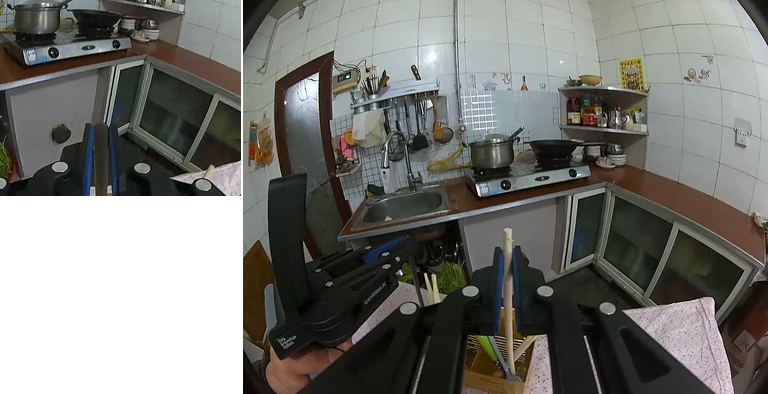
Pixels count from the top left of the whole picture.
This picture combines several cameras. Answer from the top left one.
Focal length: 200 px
How far is pixel [150, 174] from where the picture was taken? From the lens, pixel [150, 174] is about 3.1 in away.
hey which is further back, pixel [22, 158] or pixel [169, 182] Of pixel [22, 158] and pixel [169, 182], the camera is farther from pixel [22, 158].
Which lies at the greater depth: pixel [176, 130] or pixel [210, 118]? Between pixel [176, 130] and pixel [210, 118], the one lying at greater depth is pixel [176, 130].
Is pixel [230, 140] more than 21 in from where the picture was taken? yes
